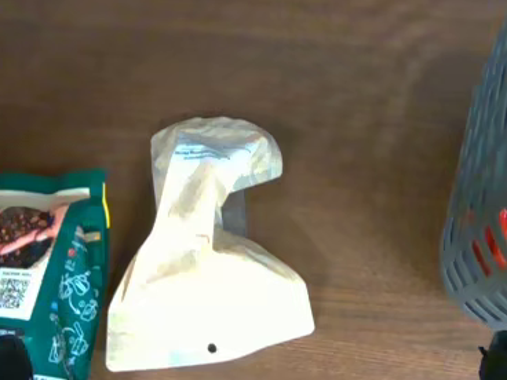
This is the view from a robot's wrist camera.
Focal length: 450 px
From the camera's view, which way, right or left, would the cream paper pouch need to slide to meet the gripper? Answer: right
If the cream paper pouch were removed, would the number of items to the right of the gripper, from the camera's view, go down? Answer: no
